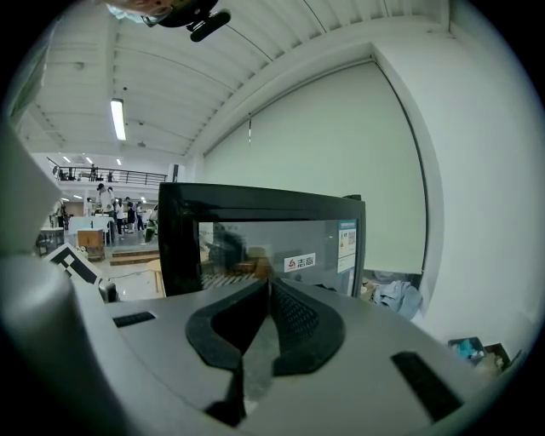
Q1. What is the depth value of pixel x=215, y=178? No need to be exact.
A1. 232cm.

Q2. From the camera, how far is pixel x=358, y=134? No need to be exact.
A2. 82cm.

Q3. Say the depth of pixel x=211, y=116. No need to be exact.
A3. 192cm.

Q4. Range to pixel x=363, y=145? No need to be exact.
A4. 81cm.

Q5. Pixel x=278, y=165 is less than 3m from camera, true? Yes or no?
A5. Yes.

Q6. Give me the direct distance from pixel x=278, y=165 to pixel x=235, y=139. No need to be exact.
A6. 112cm.

